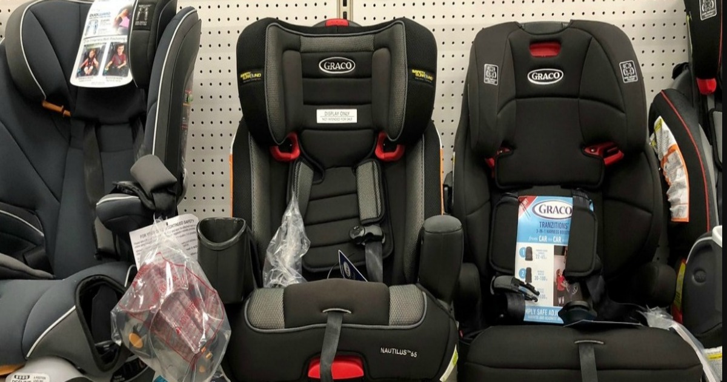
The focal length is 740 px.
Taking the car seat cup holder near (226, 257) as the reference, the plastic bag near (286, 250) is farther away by 0.27 metres.
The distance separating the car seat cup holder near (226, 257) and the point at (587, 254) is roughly 0.83 metres.
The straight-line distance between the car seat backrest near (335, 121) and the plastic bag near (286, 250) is 0.31 metres.
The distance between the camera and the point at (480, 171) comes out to 1.71 metres.
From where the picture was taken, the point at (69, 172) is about 1.65 metres away.
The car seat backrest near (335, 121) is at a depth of 1.67 metres.
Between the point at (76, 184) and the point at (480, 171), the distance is 0.92 metres.
